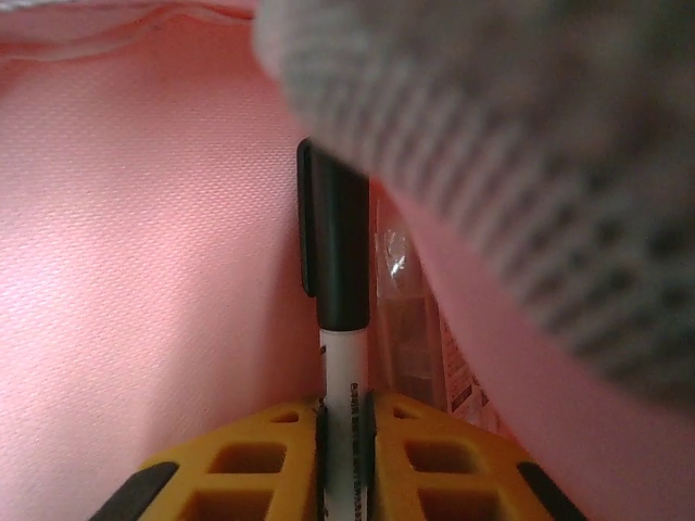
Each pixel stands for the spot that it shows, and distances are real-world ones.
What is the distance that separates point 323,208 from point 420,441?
42 mm

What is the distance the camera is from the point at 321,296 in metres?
0.076

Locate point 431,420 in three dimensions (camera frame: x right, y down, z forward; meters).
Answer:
(0.016, 0.029, 0.077)

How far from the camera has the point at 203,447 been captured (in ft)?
0.222

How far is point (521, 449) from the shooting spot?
2.61 inches

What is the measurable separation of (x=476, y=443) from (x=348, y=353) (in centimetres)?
2.6

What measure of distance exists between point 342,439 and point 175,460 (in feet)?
0.095

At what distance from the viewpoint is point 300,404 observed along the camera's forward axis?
83mm

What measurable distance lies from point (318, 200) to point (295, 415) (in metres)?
0.040

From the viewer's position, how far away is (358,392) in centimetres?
7.8

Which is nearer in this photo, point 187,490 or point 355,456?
point 187,490

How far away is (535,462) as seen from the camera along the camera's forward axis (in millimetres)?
63

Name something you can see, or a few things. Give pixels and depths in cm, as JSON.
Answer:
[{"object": "black-capped marker", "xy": [337, 250], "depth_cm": 7.3}]

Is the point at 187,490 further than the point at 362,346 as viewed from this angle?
No

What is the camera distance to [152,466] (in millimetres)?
62

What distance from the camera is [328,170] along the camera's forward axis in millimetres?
71

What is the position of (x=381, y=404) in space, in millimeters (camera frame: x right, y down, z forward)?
(7, 28, 83)
